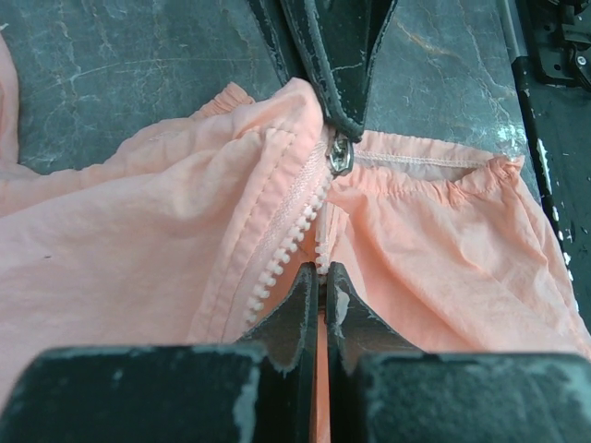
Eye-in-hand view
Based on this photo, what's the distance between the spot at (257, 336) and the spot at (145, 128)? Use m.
0.193 m
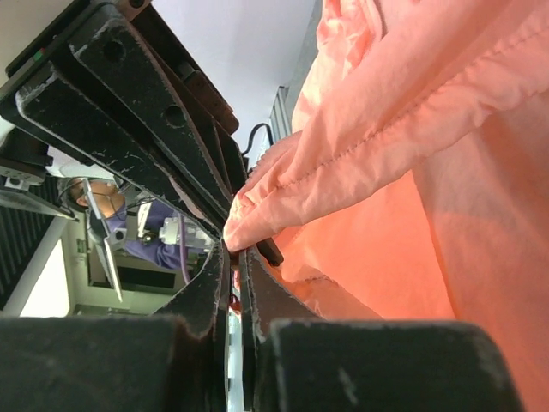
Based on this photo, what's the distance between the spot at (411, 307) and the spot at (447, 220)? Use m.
0.054 m
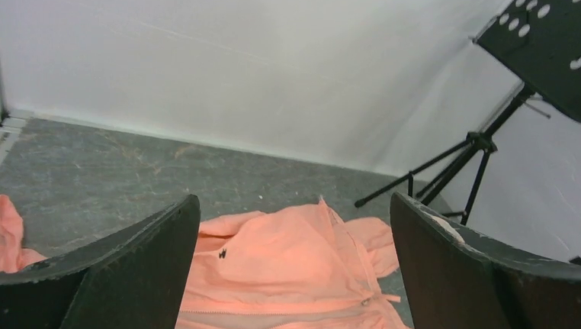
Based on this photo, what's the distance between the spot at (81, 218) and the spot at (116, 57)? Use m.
0.318 m
